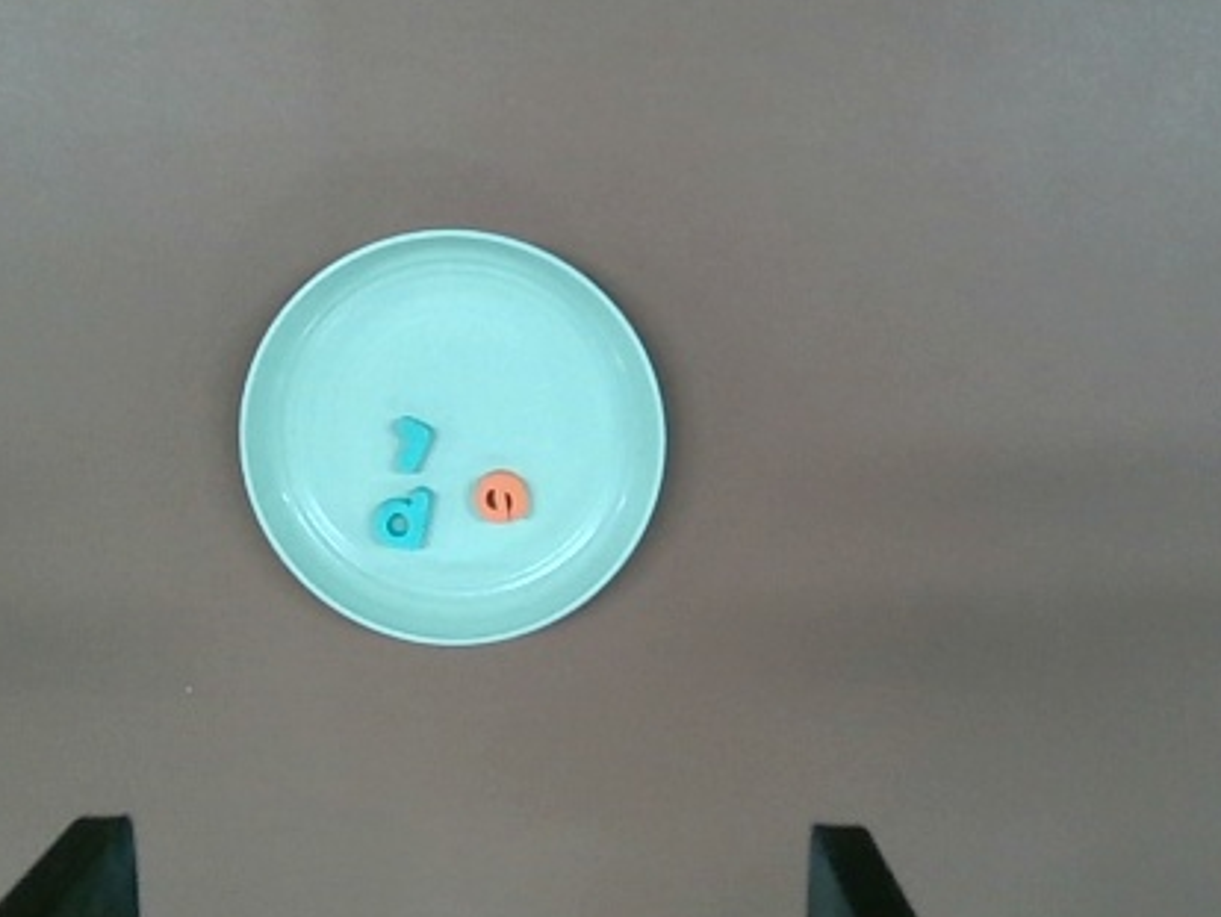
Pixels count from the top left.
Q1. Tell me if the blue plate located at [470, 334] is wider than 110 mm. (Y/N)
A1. Y

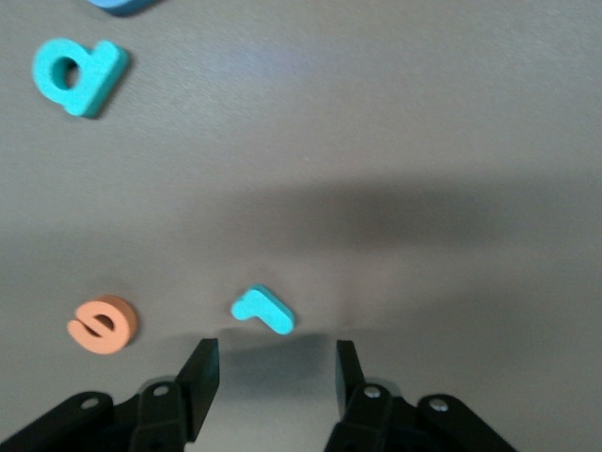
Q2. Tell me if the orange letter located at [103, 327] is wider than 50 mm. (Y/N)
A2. N

